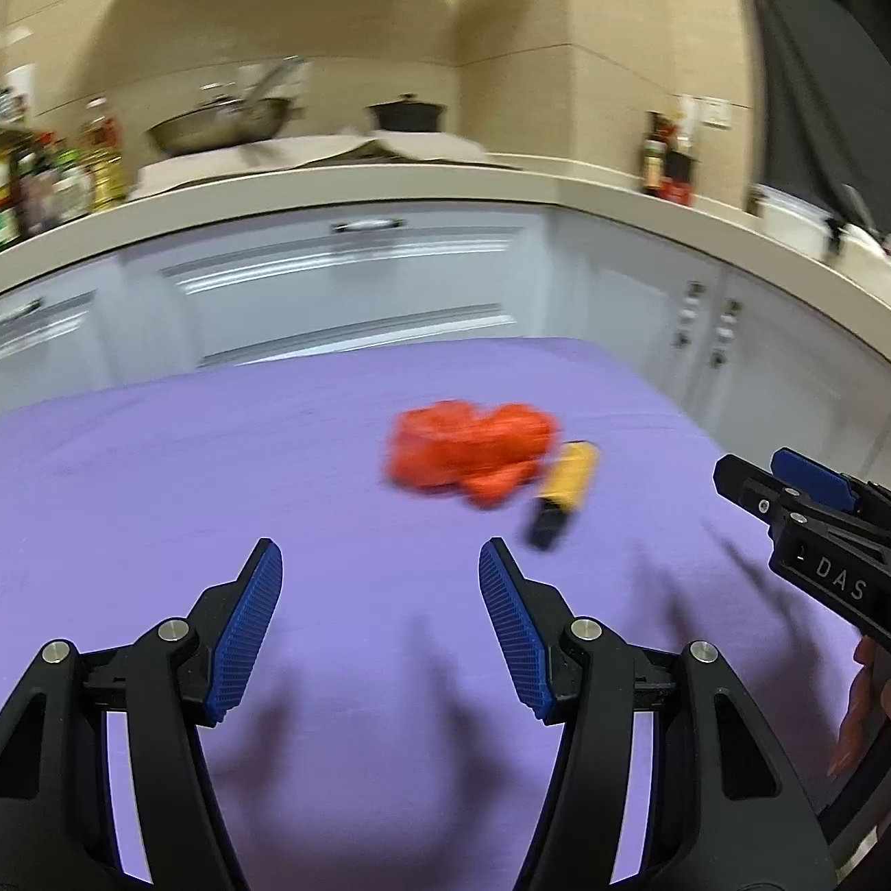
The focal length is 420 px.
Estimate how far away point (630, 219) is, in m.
0.564
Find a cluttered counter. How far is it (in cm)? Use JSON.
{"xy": [312, 177], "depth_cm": 54.1}
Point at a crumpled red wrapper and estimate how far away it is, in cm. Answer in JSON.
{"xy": [470, 445], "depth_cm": 22.5}
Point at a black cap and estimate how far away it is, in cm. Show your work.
Location: (548, 526)
Endpoints: (534, 547), (556, 502)
Apparent size = √((556 - 534)² + (547 - 502)²) = 50 px
Real size ≈ 2.6 cm
Distance from the camera = focal length × real size / apparent size = 420 × 2.6 / 50 = 21.8 cm
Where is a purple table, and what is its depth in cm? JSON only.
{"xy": [106, 494], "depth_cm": 25.0}
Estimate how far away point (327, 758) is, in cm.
13.2
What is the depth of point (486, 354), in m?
0.391
